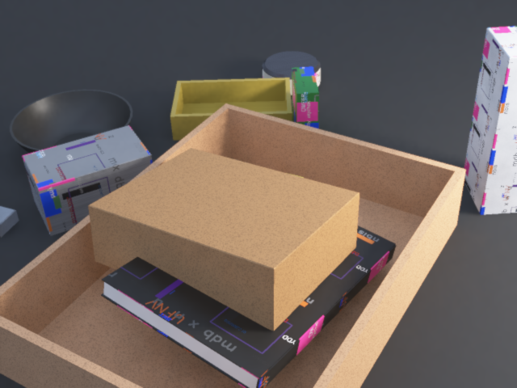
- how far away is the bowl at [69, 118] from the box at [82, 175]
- 22.7 centimetres
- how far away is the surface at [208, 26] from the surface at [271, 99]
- 29.5 centimetres
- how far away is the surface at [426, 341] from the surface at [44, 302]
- 36.0 centimetres
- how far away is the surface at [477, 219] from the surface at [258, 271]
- 34.0 centimetres
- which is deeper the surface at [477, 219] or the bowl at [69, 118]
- the bowl at [69, 118]
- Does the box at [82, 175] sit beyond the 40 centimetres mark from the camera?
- yes
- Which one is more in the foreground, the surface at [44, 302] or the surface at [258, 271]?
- the surface at [258, 271]
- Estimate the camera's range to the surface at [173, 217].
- 64.4 centimetres
